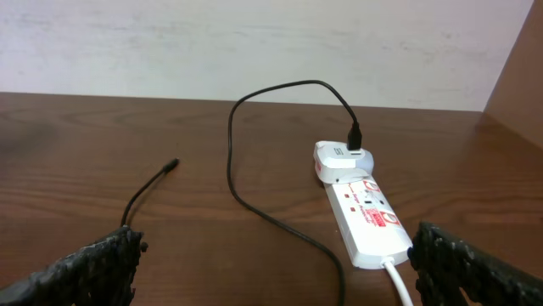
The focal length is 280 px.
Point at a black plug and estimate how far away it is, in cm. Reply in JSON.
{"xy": [355, 134], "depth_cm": 34.0}
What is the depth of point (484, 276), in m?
0.064
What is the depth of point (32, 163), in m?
0.386
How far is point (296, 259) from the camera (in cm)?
27.6
